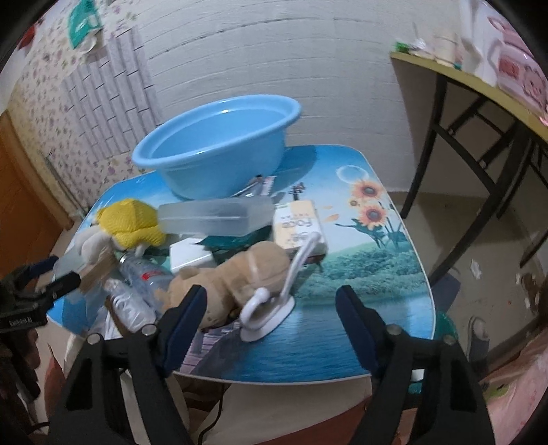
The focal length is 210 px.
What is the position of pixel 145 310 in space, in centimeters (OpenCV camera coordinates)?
(-11.5, 7.3, 15.7)

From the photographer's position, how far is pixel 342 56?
0.496m

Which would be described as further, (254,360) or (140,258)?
(140,258)

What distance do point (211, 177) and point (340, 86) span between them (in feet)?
2.132

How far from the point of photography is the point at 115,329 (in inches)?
5.54

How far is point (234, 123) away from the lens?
0.363m

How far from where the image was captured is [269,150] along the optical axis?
246 millimetres

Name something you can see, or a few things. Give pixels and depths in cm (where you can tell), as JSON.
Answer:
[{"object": "white plastic hook", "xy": [274, 307], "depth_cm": 16.4}, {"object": "blue basin", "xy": [212, 151], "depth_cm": 18.5}, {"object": "pale yellow pack", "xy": [298, 226], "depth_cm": 20.3}, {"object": "crushed clear water bottle", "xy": [137, 284]}, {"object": "brown plush toy", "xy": [239, 273], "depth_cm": 15.1}, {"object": "frosted clear box", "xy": [216, 216]}]

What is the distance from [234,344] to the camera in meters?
0.155

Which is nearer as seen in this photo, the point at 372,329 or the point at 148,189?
the point at 372,329

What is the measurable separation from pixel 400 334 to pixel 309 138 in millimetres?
825

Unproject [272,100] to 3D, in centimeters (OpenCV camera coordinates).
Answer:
(0.2, -22.4, 31.4)

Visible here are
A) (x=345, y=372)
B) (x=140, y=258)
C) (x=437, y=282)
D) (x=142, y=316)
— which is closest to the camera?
(x=345, y=372)

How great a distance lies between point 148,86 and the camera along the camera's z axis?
59.4cm

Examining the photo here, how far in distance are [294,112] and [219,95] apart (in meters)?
0.601

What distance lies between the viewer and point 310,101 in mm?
651

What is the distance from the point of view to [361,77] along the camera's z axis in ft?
1.781

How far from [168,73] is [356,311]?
90.9cm
